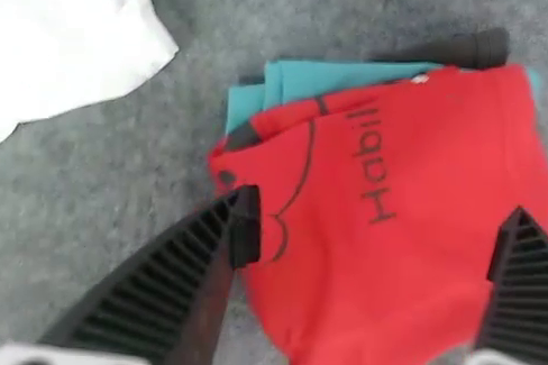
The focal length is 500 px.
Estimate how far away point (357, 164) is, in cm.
26.2
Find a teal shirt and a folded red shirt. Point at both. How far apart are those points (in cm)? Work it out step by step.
Teal shirt: pixel (316, 79), depth ≈ 26.9 cm
Folded red shirt: pixel (405, 220), depth ≈ 26.5 cm
Offset across the image ≈ 8.8 cm
Depth offset = 26.9 − 26.5 = 0.4 cm
Total distance = √(offset across the image² + depth offset²) = √(8.8² + 0.4²) = 8.8 cm
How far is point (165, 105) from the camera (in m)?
0.283
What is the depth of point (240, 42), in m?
0.291
